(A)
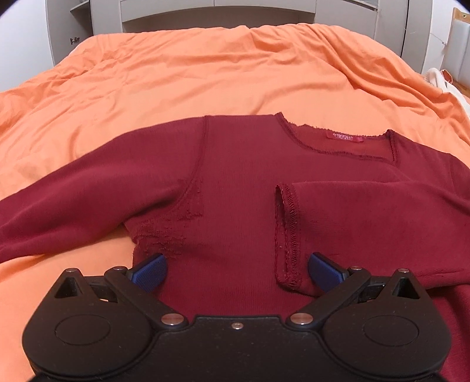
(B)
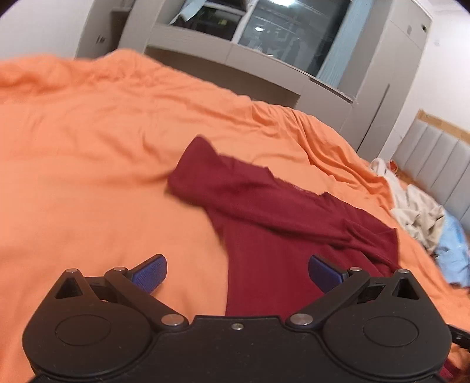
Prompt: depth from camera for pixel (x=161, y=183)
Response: 0.335 m

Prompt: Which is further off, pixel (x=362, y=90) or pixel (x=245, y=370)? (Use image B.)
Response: pixel (x=362, y=90)

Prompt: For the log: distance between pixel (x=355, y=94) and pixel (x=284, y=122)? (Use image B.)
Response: 1.442 m

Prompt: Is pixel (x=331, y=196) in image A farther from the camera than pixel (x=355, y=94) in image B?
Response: no

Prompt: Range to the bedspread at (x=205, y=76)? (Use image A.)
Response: 0.434 m

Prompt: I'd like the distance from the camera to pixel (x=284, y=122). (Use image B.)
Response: 0.870 m

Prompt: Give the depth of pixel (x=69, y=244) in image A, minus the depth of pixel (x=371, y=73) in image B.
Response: -1.311 m

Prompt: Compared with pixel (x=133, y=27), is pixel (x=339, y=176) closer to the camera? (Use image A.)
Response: yes

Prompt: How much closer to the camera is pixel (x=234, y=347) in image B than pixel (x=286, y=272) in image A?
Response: 0.073 m

